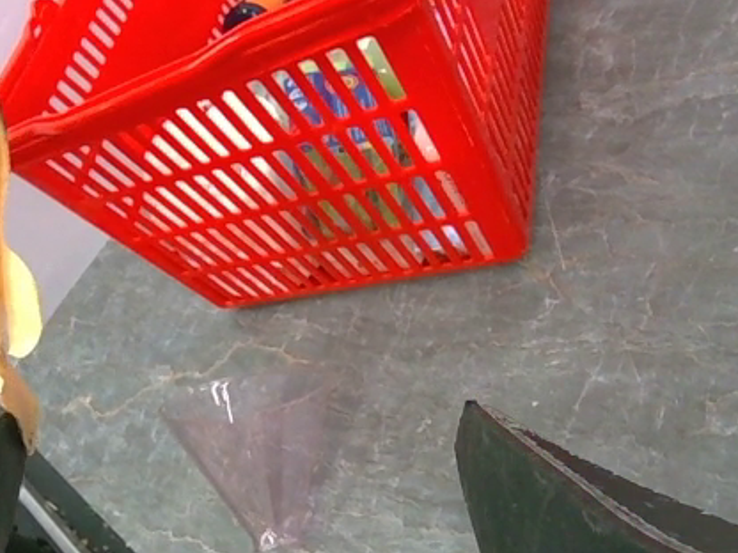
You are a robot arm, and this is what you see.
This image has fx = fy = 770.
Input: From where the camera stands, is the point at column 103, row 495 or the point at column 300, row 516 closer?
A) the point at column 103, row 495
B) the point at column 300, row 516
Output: B)
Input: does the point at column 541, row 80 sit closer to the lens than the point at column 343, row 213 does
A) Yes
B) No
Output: B)
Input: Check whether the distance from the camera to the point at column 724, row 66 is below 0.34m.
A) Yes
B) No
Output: B)
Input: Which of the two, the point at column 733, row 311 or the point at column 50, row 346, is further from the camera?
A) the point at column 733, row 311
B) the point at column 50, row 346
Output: B)
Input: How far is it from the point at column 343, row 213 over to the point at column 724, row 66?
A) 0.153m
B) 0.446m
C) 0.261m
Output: C)
